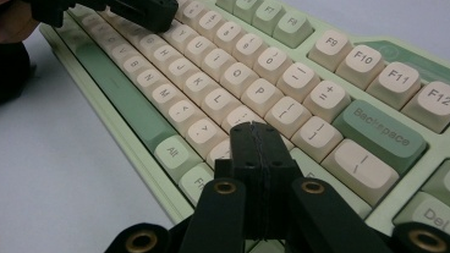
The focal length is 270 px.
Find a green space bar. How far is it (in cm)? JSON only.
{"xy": [152, 128], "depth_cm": 14.8}
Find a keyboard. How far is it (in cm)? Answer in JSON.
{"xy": [374, 110], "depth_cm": 12.1}
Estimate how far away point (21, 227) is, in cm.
16.2
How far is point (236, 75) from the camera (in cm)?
15.3
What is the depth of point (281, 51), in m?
0.150
